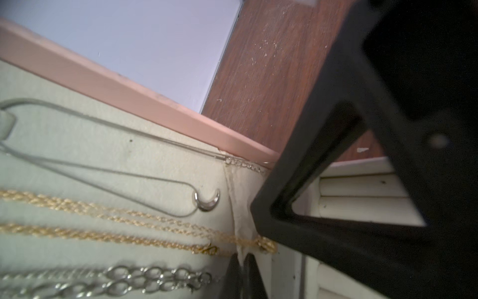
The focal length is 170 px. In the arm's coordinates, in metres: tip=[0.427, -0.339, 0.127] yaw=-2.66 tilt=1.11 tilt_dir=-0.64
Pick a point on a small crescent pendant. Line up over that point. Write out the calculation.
Small crescent pendant: at (207, 203)
Where the gripper would land: (247, 255)
Error right in the picture ≈ -0.005 m
Error up in the picture ≈ 0.024 m
Picture right, in the arm's axes = (cos(yaw), sin(yaw)) = (cos(-2.66), sin(-2.66)) = (-0.886, -0.463)
Picture up, in the arm's axes = (-sin(yaw), cos(yaw)) = (0.463, -0.886)
Move = error right × picture right + error up × picture up = -0.005 × (-0.886, -0.463) + 0.024 × (0.463, -0.886) = (0.016, -0.019) m
Goal = tip + move = (0.427, -0.339) + (0.016, -0.019) = (0.443, -0.358) m
Length of the move = √(0.016² + (-0.019)²) = 0.025 m
Lined up before the move (within 0.02 m)? 0.025 ≥ 0.02, so no
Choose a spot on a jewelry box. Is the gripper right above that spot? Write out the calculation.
Jewelry box: at (144, 99)
Where the gripper would land: (247, 255)
Error right in the picture ≈ 0.002 m
Error up in the picture ≈ 0.059 m
Picture right, in the arm's axes = (cos(yaw), sin(yaw)) = (cos(-2.66), sin(-2.66)) = (-0.886, -0.463)
Picture up, in the arm's axes = (-sin(yaw), cos(yaw)) = (0.463, -0.886)
Move = error right × picture right + error up × picture up = 0.002 × (-0.886, -0.463) + 0.059 × (0.463, -0.886) = (0.026, -0.053) m
Goal = tip + move = (0.427, -0.339) + (0.026, -0.053) = (0.453, -0.392) m
Length of the move = √(0.026² + (-0.053)²) = 0.059 m
Lined up (within 0.02 m)? 0.059 ≥ 0.02, so no
